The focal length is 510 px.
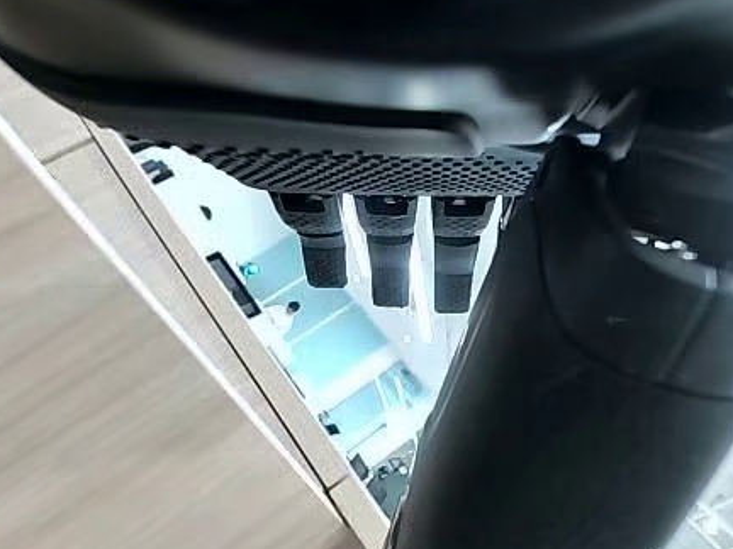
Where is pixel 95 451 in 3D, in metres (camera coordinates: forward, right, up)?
(0.174, -0.083, -0.055)

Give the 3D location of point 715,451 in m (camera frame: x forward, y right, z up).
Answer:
(0.059, 0.044, -0.022)

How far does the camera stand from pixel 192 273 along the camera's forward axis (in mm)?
386

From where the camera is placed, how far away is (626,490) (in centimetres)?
6.3

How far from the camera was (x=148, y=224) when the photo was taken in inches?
16.43

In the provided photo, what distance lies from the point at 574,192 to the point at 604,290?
0.012m

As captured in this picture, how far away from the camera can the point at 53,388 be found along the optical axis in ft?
0.523

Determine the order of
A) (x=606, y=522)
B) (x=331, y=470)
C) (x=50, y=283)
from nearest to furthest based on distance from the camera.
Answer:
1. (x=606, y=522)
2. (x=50, y=283)
3. (x=331, y=470)

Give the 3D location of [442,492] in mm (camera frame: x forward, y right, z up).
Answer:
(79, 12, -34)

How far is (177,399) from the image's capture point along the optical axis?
0.180 m

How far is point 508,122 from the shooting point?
0.181ft

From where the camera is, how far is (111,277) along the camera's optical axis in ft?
0.505

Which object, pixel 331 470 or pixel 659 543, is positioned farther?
pixel 331 470

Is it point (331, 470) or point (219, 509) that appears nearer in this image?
point (219, 509)

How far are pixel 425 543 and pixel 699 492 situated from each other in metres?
0.043

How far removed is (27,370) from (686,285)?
16.4 cm

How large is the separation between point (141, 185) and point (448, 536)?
16.70 inches

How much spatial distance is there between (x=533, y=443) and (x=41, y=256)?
0.433ft

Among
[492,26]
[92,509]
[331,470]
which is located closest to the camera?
[492,26]

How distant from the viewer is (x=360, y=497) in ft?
0.948

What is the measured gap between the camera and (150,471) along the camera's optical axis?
18.7 centimetres

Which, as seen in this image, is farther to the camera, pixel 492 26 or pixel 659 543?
pixel 659 543
